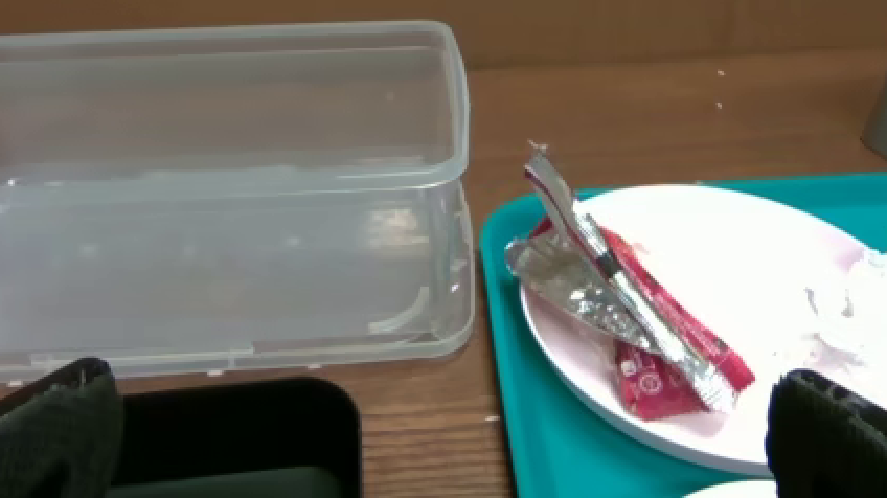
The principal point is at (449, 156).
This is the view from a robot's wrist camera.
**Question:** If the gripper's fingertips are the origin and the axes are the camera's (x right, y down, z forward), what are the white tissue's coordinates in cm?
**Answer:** (18.7, 3.2, 19.1)

